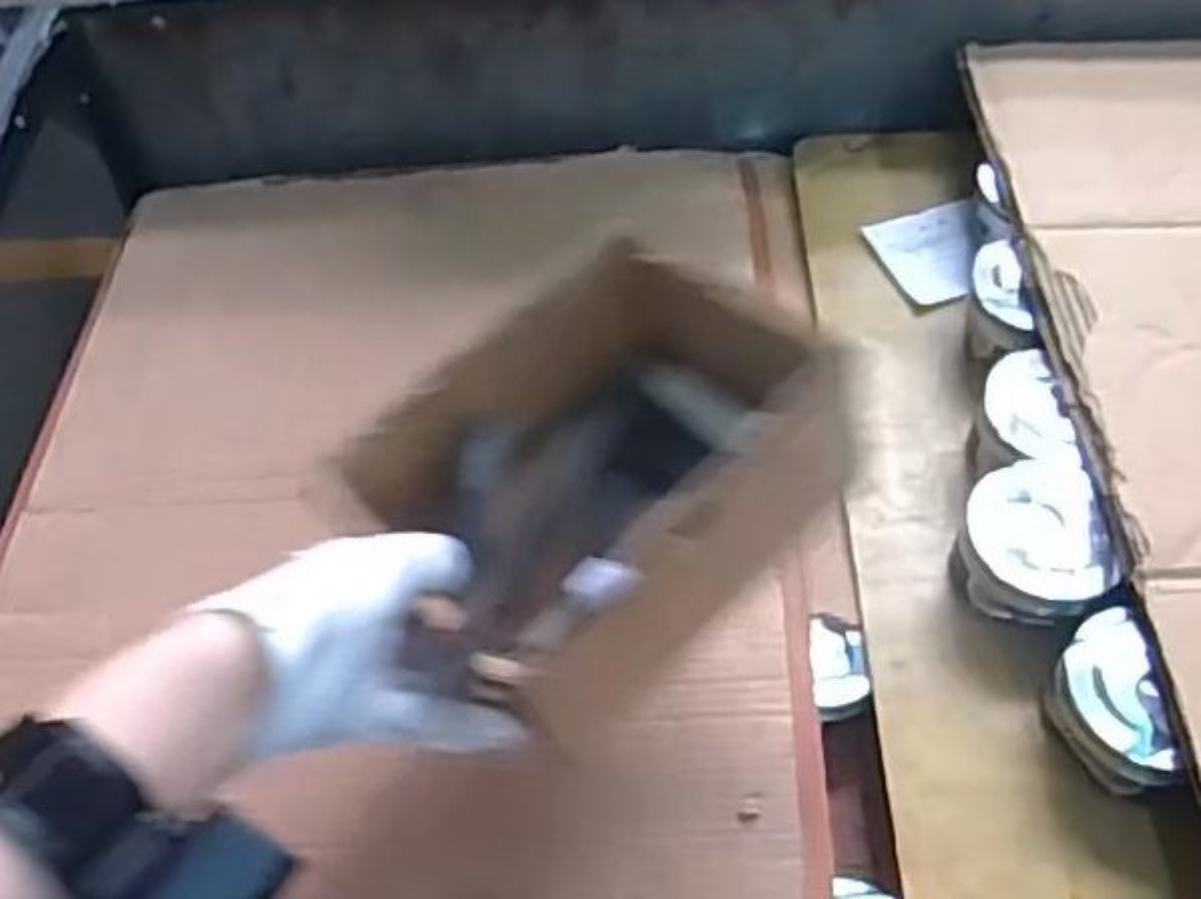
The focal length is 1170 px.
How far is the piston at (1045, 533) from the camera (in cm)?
65.2
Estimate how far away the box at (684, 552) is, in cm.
51.0
